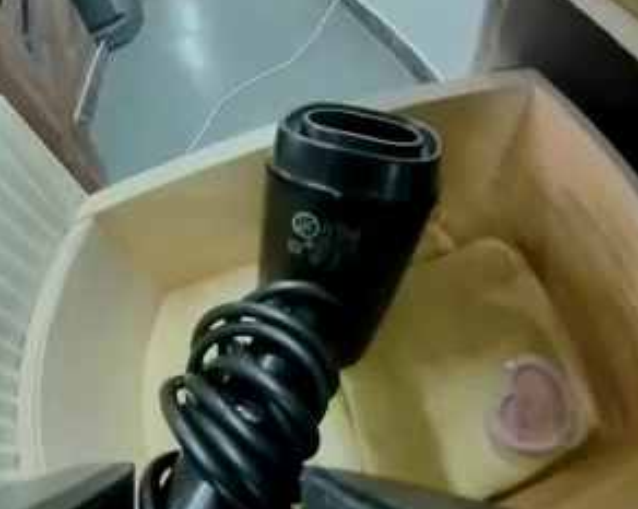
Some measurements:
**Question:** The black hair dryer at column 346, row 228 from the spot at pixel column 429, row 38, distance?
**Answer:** About 1.227 m

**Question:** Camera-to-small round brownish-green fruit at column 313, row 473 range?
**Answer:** No small round brownish-green fruit in this image

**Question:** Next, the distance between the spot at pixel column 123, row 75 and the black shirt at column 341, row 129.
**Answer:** Black shirt not found

